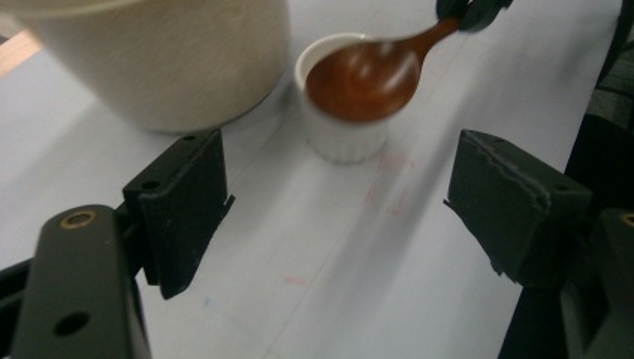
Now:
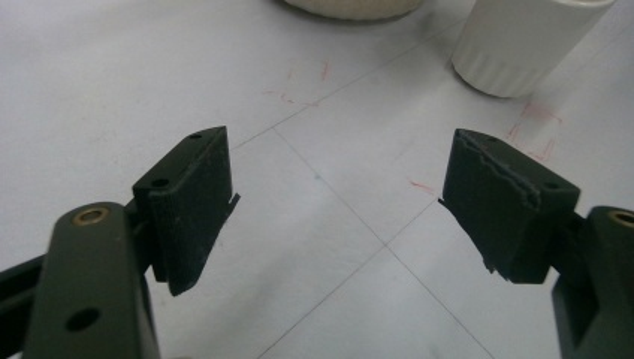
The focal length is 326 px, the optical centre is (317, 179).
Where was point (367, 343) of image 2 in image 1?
out of view
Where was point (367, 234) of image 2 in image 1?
[253, 344]
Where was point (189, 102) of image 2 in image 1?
hidden
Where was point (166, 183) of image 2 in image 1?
on the gripper
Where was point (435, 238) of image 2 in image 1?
[310, 328]
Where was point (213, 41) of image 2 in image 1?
[101, 190]
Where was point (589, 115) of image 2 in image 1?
[438, 148]
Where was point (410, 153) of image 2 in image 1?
[283, 248]
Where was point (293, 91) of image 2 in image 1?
hidden
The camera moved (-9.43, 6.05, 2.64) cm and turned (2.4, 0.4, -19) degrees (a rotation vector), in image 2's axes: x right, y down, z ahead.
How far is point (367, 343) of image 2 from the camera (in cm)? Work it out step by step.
Match in image 1: out of view, so can't triangulate
Depth by eye ≈ 13.4 cm
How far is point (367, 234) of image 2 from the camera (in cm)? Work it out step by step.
Match in image 1: (253, 344)
Lens distortion: small
Corrected for the turn = (253, 344) rotated by (-2.4, -0.4, 19) degrees = (196, 330)
Disparity in x = 196 - 367 = -171 px
Pixels from centre = 196 - 317 = -121 px
Depth = (focal length × move right - pixels from centre × move ahead) / disparity = (326 × (-9.43) - (-121) × 2.64) / (-171) = (-3074.18 - (-319.44)) / (-171) = -2754.74 / (-171) = 16.1 cm
